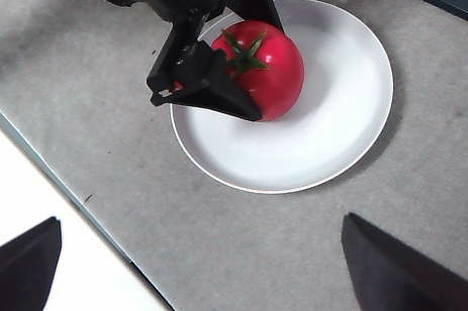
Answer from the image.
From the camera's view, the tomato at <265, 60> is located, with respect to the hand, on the right.
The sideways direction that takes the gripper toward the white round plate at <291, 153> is right.
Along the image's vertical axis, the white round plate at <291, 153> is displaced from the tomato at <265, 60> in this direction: down.
